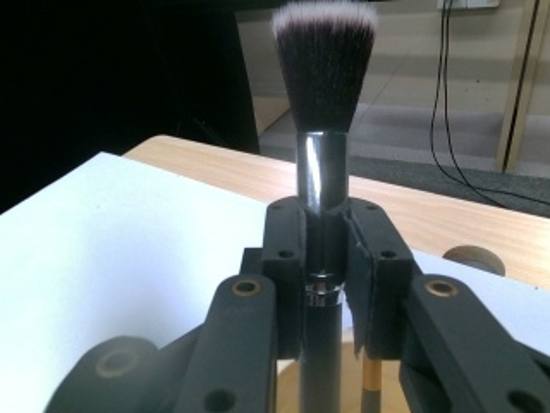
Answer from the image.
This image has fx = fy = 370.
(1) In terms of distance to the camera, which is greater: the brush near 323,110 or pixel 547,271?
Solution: Pixel 547,271
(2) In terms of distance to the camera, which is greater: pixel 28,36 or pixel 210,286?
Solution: Pixel 28,36
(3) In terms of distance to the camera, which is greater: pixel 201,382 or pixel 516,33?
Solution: Pixel 516,33
